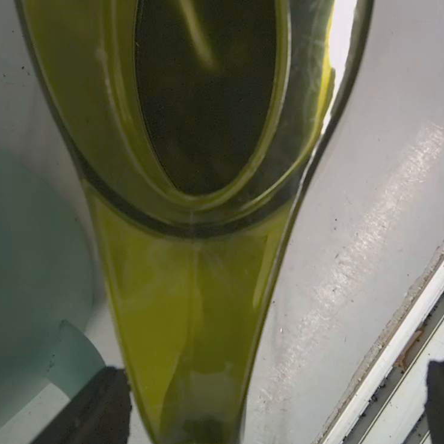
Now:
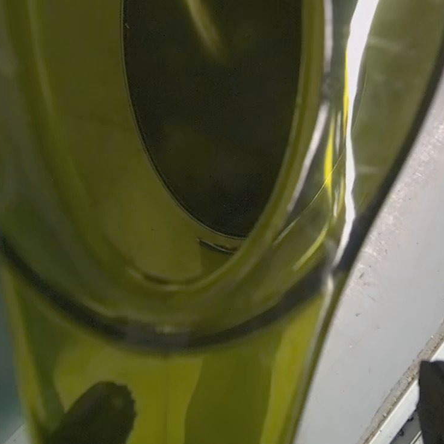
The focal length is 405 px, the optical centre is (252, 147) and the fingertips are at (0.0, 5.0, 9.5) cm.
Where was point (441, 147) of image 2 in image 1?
[401, 144]
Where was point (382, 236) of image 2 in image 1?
[353, 223]
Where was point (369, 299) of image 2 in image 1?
[344, 276]
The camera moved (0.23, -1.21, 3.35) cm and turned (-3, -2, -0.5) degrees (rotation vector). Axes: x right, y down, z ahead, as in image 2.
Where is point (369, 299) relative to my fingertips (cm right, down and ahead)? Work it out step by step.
Same point in image 1: (344, 276)
Lens distortion: small
Corrected for the turn = (344, 276) rotated by (3, 2, 0.5) degrees = (356, 255)
Disparity in y = 255 - 299 = -44 px
Pixels from centre = 255 - 147 = 108 px
Depth = (focal length * move down - pixels from centre * move ahead) / disparity = (405 * (-1.21) - 108 * 3.35) / (-44) = (-490.05 - 361.8) / (-44) = -851.85 / (-44) = 19.4 cm
Right of the camera: about 5.6 cm
Down from the camera: about 6.8 cm
From the fingertips = (right, down, depth) - fingertips = (5.6, 6.8, 19.4) - (0.0, 5.0, 9.5) = (5.6, 1.8, 9.9) cm
If I closed now, would that point be between the fingertips? no
